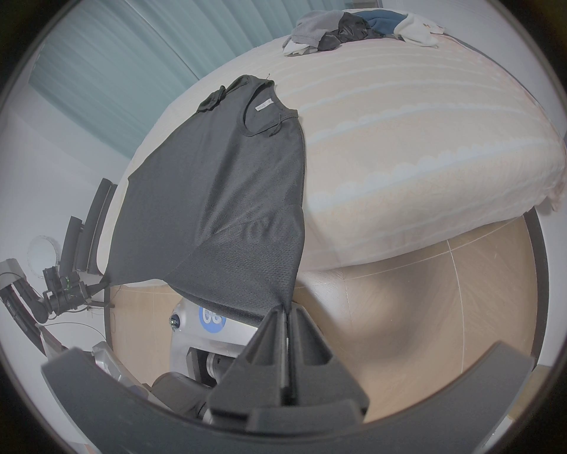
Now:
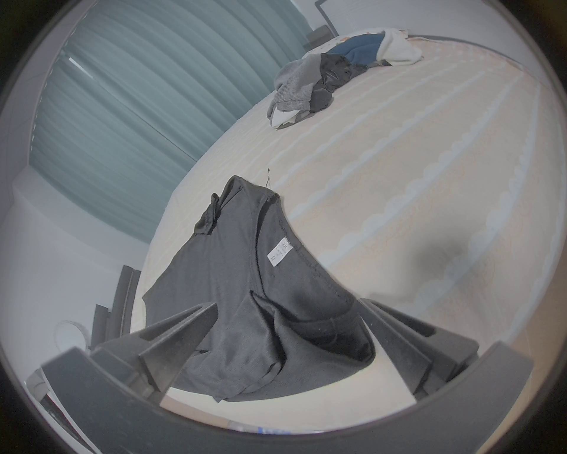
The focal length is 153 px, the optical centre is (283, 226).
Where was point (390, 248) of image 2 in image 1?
[331, 101]
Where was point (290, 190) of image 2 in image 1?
[281, 86]
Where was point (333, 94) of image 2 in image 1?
[343, 43]
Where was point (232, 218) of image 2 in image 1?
[232, 99]
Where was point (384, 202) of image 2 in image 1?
[337, 87]
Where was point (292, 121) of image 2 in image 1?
[301, 52]
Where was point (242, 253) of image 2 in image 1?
[235, 112]
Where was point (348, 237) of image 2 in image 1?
[308, 98]
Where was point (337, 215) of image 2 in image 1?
[307, 91]
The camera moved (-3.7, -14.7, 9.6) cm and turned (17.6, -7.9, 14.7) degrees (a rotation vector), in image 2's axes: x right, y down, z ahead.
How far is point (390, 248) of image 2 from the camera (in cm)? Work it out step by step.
Same point in image 1: (331, 101)
Lens distortion: too large to triangulate
Depth by eye ≈ 11.2 cm
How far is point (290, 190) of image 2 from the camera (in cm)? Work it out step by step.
Same point in image 1: (281, 86)
Lens distortion: too large to triangulate
Depth by eye ≈ 22.1 cm
